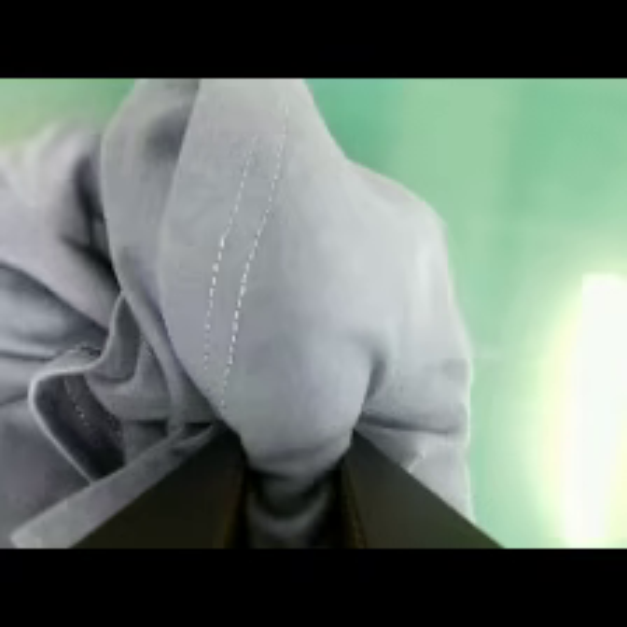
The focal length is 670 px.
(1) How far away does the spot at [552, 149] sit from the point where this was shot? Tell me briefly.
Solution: The depth of the spot at [552, 149] is 0.219 m.
